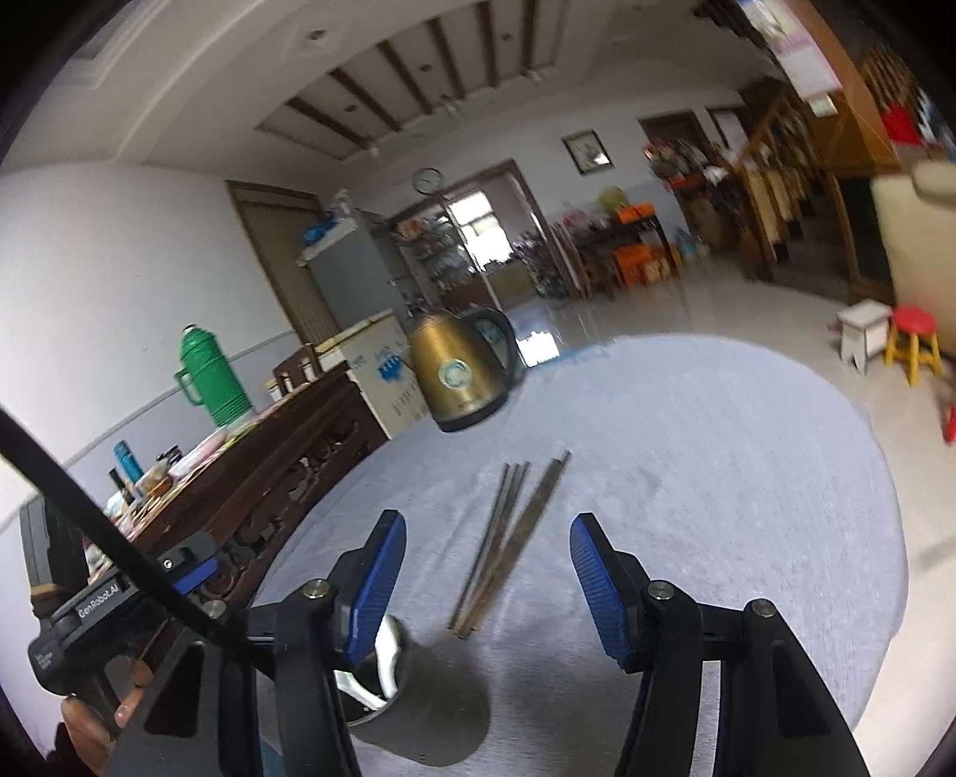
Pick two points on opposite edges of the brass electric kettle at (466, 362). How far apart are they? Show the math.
Physical size: about 21.0 cm
Opposite edges: (417, 379), (517, 346)
Size in pixels = sqrt((517 - 417)^2 + (379 - 346)^2) = 105 px
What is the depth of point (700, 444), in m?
0.34
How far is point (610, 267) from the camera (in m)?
3.71
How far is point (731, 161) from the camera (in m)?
1.79
